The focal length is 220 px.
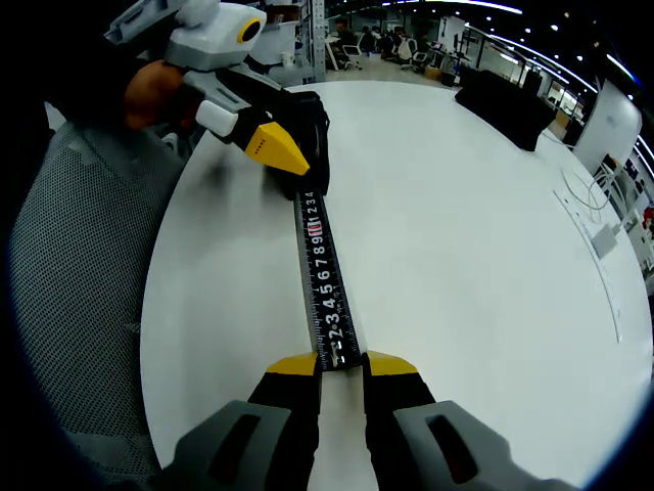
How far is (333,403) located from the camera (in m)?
0.108

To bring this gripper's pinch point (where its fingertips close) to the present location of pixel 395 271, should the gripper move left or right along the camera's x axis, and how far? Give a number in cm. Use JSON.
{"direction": "right", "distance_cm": 4.0}

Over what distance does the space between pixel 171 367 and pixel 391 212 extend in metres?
0.227

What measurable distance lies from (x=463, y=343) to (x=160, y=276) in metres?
0.258

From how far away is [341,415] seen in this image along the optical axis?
0.341ft

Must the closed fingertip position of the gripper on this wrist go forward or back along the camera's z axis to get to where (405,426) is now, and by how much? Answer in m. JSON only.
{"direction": "back", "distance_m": 0.080}

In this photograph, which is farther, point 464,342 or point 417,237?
point 417,237

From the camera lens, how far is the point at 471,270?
152 millimetres

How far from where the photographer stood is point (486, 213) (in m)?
0.184

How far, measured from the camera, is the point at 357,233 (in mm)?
172

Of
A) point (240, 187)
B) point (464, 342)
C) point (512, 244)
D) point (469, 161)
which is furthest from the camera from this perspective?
point (469, 161)

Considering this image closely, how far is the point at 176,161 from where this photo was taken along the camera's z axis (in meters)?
0.241

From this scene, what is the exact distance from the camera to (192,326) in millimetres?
133

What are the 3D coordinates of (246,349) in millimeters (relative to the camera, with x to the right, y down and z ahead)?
(-59, 65, 126)

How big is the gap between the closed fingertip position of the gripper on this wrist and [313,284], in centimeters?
4.7

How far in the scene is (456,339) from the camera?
12.5 cm

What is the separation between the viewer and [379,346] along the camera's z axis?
0.127m

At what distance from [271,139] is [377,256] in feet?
0.383

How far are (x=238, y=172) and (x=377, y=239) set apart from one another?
0.177 meters

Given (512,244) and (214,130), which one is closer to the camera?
(214,130)

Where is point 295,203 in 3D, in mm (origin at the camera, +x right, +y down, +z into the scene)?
(-35, -43, 187)

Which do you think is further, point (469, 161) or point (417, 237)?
point (469, 161)

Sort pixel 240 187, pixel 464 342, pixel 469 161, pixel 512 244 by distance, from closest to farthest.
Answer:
pixel 464 342
pixel 512 244
pixel 240 187
pixel 469 161

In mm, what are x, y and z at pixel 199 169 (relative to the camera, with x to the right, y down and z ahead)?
(-184, -112, 238)

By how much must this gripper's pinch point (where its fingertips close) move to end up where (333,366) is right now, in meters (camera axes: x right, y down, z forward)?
(-0.005, 0.003, -0.016)

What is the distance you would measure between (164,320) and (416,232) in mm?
227

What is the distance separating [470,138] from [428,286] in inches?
11.44
